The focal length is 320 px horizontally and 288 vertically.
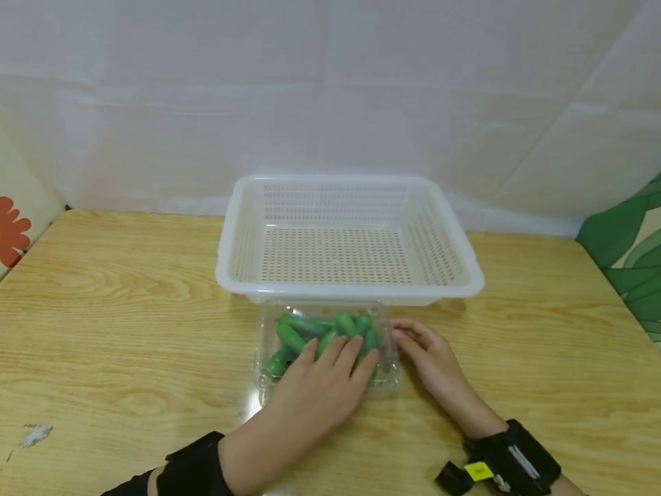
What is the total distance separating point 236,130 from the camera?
0.479 m

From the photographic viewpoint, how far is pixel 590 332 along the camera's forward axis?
507 millimetres

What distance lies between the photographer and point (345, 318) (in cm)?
42.6

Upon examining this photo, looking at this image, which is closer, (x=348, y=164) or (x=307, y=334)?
(x=307, y=334)

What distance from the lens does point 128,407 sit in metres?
0.375

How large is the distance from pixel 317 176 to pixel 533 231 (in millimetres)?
421

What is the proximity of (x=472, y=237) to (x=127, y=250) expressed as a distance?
2.091 ft

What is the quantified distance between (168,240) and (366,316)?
387mm

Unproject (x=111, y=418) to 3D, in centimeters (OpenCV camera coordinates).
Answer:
(-26.7, 23.0, 36.5)

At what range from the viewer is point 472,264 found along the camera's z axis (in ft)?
1.474

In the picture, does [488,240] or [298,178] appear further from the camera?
[488,240]

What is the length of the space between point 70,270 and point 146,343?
0.223m

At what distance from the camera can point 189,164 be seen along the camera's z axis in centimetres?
51.7

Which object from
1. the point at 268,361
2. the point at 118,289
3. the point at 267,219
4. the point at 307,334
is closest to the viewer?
the point at 268,361

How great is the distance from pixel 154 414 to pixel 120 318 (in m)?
0.168

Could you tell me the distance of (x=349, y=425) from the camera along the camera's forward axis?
39.7 centimetres

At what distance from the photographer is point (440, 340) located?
41.6cm

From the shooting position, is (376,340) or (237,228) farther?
(237,228)

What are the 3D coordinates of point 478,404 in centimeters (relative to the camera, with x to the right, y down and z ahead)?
(16.0, 18.9, 37.6)

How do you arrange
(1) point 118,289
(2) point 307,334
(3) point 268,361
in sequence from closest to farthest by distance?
(3) point 268,361, (2) point 307,334, (1) point 118,289

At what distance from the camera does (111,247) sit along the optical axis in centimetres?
54.9

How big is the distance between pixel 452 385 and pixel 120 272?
0.525m

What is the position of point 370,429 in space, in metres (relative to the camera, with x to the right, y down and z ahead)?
(0.047, 0.239, 0.394)
